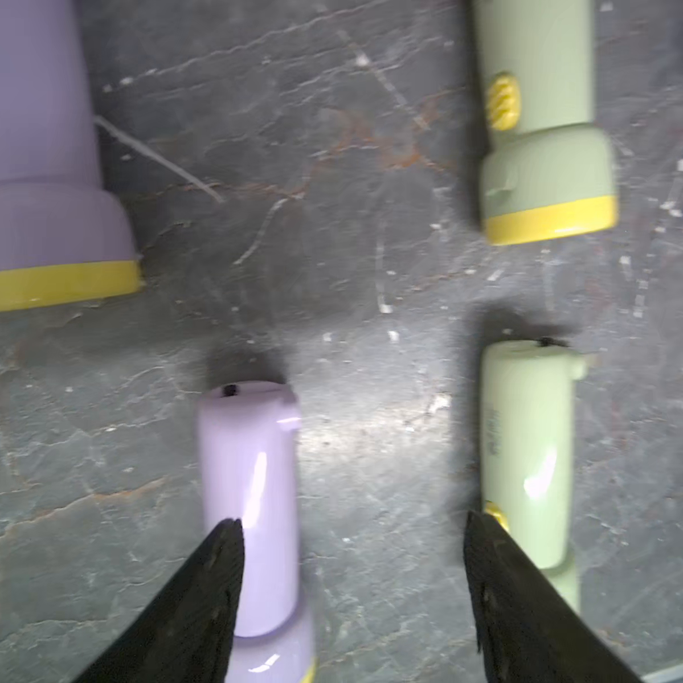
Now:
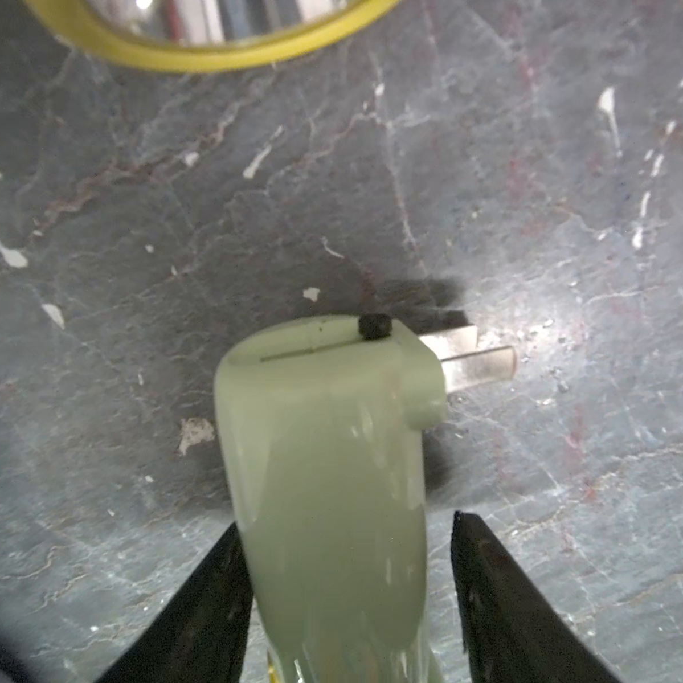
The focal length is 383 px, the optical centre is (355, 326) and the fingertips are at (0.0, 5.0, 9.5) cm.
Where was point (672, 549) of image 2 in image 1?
[662, 481]
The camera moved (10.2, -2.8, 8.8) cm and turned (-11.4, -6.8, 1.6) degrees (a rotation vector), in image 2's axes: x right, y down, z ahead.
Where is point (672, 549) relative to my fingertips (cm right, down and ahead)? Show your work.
Match in image 1: (662, 481)
Lens distortion: small
Corrected for the turn = (662, 481) rotated by (11.4, 6.8, -1.6) degrees = (726, 400)
Shift in y = 400 − 549 = -149 px
Pixels from centre = 400 − 326 = 74 px
Depth = (focal length × move down − pixels from centre × move ahead) / shift = (383 × (-2.8) − 74 × 8.8) / (-149) = (-1072.4 − 651.2) / (-149) = -1723.6 / (-149) = 11.6 cm
Right of the camera ≈ 9.6 cm
Down from the camera ≈ 6.4 cm
From the fingertips = (right, down, depth) − fingertips = (9.6, 6.4, 11.6) − (0.0, 5.0, 9.5) = (9.6, 1.4, 2.1) cm
If I closed now, would that point be between the fingertips? no
